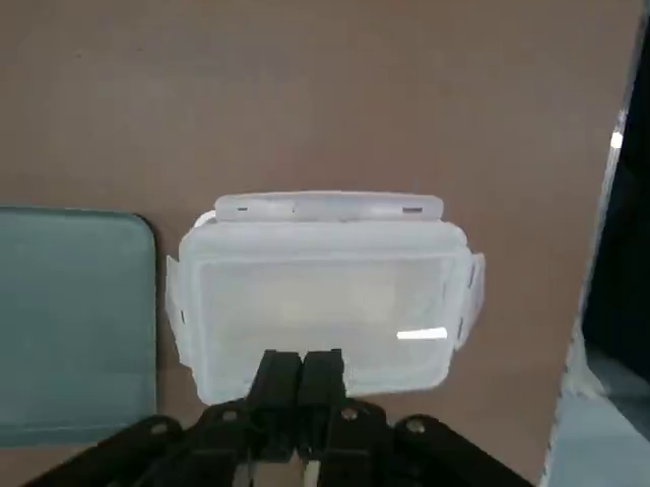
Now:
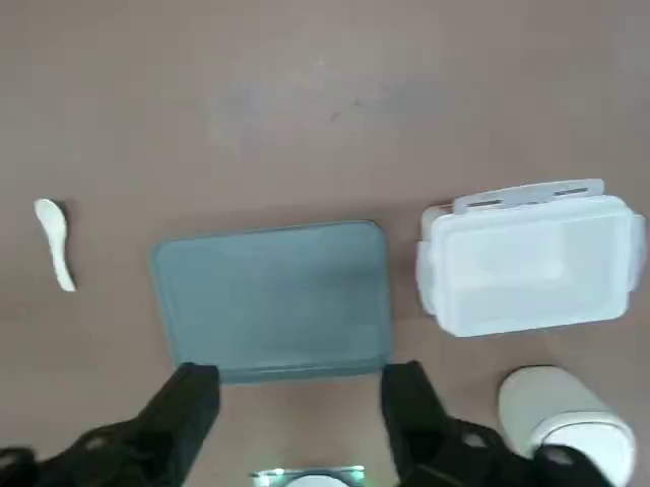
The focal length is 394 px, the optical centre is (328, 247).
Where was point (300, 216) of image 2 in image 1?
[31, 194]
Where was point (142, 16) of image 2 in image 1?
out of view
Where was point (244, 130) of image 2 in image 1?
out of view
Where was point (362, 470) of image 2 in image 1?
out of view
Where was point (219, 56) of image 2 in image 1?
out of view
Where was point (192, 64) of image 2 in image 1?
out of view
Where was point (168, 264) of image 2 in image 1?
out of view
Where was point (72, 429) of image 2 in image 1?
out of view
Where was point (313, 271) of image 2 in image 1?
[45, 279]
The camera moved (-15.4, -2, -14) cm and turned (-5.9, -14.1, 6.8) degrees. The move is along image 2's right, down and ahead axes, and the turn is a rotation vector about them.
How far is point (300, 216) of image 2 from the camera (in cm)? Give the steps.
Match in image 1: (31, 194)
Lens distortion: small
With the camera's turn undone = (31, 194) rotated by (5.9, 14.1, -6.8) degrees = (153, 188)
Parallax in x = 153 − 300 = -147 px
Pixels from centre = 153 − 328 = -175 px
Depth = (focal length × move right − pixels from centre × move ahead) / parallax = (394 × (-15.4) − (-175) × (-14)) / (-147) = (-6067.6 − 2450) / (-147) = -8517.6 / (-147) = 57.9 cm
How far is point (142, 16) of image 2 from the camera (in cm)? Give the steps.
Match in image 1: out of view, so can't triangulate
Depth by eye ≈ 51.2 cm
